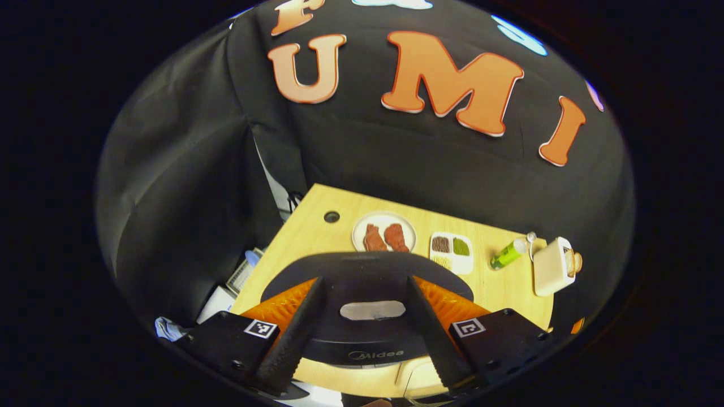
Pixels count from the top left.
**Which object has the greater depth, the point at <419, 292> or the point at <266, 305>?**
the point at <419, 292>

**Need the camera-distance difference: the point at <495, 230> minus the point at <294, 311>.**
508 millimeters

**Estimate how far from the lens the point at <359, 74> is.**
380 millimeters

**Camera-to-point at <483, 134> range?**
385 millimeters

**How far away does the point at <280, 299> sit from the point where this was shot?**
102 millimeters

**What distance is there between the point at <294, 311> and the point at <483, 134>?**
571 millimeters

